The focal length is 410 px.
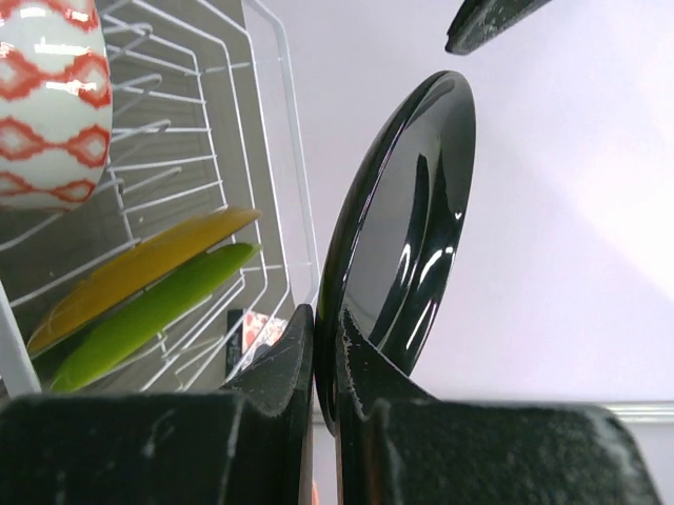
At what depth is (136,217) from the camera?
0.354m

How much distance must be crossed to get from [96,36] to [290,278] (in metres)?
0.688

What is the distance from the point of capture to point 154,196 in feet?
1.257

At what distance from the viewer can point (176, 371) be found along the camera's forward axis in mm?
393

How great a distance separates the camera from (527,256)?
2.407 feet

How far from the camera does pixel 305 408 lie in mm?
63

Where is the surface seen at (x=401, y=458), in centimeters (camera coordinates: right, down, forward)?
(0.5, 1.5, 3.1)

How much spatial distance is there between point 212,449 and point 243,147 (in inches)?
24.49

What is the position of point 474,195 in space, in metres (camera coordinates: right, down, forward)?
(0.237, -0.105, 0.711)

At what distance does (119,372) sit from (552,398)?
0.809 m

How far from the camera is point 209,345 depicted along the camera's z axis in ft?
1.520

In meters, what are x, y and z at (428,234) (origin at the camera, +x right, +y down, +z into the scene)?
(0.049, -0.012, 0.221)

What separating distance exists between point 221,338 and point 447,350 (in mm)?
491

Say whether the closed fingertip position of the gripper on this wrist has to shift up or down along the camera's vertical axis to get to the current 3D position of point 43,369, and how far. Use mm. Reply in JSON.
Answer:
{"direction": "down", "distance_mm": 49}

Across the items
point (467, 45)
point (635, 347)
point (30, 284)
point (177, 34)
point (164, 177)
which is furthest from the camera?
point (635, 347)

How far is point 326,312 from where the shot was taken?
118 mm

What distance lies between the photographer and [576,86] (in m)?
0.632

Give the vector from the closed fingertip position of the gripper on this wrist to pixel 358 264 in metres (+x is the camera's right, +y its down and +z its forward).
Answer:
(0.012, -0.017, 0.016)

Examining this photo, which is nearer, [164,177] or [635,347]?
[164,177]

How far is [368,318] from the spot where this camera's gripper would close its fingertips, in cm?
4.5

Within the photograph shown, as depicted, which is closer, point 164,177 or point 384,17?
point 164,177

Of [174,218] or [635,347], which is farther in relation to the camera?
[635,347]

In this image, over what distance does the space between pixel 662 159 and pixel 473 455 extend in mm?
816

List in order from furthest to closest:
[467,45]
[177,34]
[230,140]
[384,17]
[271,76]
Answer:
[271,76] → [384,17] → [230,140] → [177,34] → [467,45]

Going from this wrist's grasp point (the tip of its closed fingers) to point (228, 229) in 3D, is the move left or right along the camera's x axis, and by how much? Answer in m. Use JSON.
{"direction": "left", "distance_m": 0.057}

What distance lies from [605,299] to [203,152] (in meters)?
0.719

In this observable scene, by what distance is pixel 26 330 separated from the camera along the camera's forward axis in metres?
0.243
